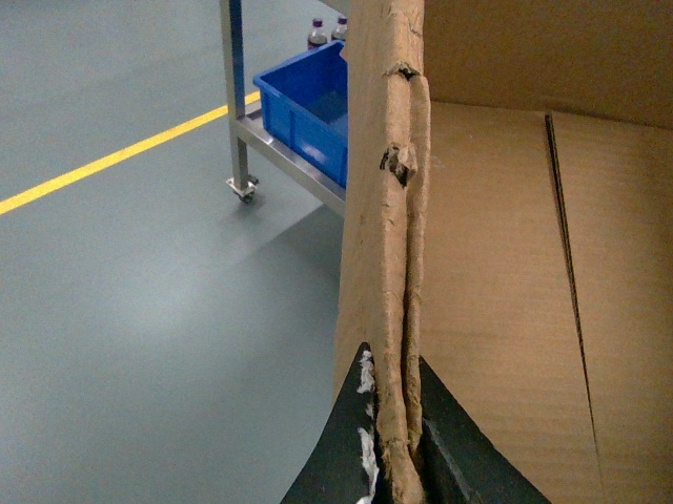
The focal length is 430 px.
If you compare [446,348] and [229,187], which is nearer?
[446,348]

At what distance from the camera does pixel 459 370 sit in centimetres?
26.0

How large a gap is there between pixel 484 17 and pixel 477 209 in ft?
0.402

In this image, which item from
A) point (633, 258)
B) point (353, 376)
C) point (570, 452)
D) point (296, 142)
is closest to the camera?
point (353, 376)

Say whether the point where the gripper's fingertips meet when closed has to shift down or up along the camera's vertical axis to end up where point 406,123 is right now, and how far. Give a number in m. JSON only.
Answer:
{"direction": "up", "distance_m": 0.050}

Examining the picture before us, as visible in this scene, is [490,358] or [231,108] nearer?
[490,358]

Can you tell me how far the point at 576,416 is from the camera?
0.254m

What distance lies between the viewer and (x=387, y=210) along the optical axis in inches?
3.21

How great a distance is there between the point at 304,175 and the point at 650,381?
980 millimetres

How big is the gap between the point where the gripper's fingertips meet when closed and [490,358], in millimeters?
186

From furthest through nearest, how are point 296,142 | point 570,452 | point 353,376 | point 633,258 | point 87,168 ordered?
point 87,168 > point 296,142 > point 633,258 > point 570,452 > point 353,376

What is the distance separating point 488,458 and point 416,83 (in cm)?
7.4

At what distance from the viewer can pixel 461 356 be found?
0.862 ft

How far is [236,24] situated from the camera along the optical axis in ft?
3.258

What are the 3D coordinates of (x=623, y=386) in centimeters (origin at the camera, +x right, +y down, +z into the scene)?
(17.3, 7.8, 26.2)

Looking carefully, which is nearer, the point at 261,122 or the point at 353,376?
the point at 353,376

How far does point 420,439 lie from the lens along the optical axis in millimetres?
73

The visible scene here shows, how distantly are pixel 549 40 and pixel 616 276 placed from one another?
16.4 cm

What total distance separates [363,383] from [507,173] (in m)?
0.281

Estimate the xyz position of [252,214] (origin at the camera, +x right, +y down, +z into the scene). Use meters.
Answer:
(-0.328, -0.168, 1.498)

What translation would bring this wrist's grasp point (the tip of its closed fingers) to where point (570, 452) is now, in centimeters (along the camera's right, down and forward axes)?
(12.3, 8.9, 14.6)

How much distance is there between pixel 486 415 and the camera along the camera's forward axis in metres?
0.251

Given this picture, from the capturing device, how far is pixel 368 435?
0.221 ft

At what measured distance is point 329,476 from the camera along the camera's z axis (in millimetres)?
60

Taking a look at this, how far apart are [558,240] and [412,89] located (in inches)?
9.85

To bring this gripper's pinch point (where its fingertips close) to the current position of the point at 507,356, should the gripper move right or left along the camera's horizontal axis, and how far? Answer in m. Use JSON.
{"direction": "right", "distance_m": 0.092}

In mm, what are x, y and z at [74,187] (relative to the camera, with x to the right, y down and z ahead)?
(-934, -258, 1448)
